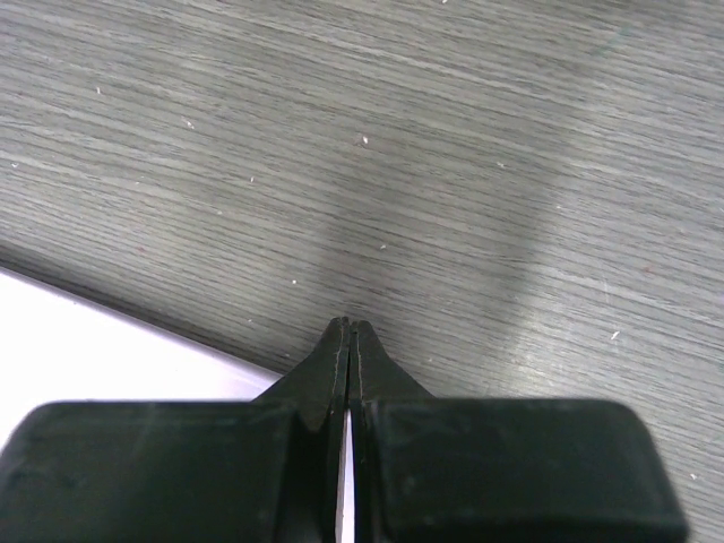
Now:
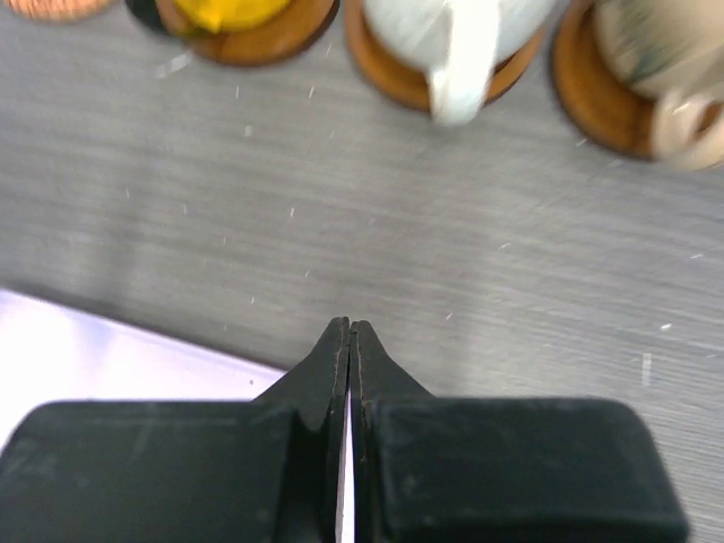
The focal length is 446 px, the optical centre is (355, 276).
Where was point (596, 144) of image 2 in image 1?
out of view
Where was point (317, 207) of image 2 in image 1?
[411, 133]
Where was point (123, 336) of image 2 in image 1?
[98, 320]
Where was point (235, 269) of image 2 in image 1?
[270, 229]
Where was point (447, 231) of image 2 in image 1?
[634, 191]
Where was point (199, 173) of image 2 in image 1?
[215, 62]
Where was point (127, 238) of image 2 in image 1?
[101, 166]
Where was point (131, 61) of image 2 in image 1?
out of view
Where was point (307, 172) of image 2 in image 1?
[397, 69]
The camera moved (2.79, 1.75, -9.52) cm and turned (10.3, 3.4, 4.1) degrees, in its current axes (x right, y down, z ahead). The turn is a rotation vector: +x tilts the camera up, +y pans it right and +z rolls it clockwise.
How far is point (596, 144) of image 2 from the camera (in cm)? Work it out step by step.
In image 1: out of view, so can't triangulate
Estimated depth ≈ 24.0 cm
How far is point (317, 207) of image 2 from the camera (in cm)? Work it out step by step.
In image 1: (411, 133)
Lens distortion: small
Without the rotation = (411, 133) rotated by (-10.3, -3.4, -4.1) degrees = (375, 215)
Shift in x = 375 - 317 = 58 px
Pixels from centre = 375 - 355 = 20 px
Depth = (focal length · move right - pixels from centre · move ahead) / shift = (446 · 2.79 - 20 · (-9.52)) / 58 = (1244.34 - (-190.4)) / 58 = 1434.74 / 58 = 24.7 cm
